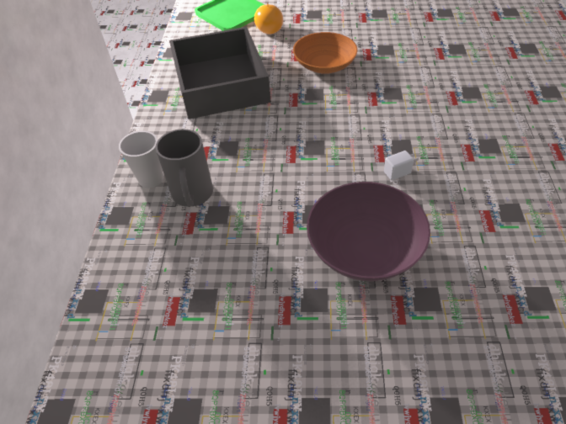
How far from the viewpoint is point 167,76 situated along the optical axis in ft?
3.790

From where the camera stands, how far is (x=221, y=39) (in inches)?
45.33

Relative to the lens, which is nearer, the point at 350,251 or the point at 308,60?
the point at 350,251

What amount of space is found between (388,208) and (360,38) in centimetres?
57.0

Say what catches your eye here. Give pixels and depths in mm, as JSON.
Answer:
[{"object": "bowl", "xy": [368, 230], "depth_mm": 832}, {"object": "tray", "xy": [228, 13], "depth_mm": 1320}, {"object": "mug", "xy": [185, 166], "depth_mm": 824}]

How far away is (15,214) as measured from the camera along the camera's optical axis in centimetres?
126.3

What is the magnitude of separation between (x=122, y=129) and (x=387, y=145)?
127.0 centimetres

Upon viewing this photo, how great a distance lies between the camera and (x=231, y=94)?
1.034 meters

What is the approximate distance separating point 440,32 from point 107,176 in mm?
1193

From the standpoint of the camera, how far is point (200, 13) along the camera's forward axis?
1.309m

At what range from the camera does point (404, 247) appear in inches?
31.27

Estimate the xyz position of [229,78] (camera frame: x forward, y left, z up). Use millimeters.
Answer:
(1132, 118, 297)

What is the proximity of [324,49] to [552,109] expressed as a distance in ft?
1.697

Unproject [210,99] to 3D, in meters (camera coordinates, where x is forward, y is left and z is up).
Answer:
(1.030, 0.146, 0.227)

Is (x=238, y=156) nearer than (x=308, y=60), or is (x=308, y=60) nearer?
(x=238, y=156)

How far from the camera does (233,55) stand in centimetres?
119.0

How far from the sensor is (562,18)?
123.5cm

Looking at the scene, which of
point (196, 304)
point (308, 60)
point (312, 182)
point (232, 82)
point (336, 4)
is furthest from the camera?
point (336, 4)
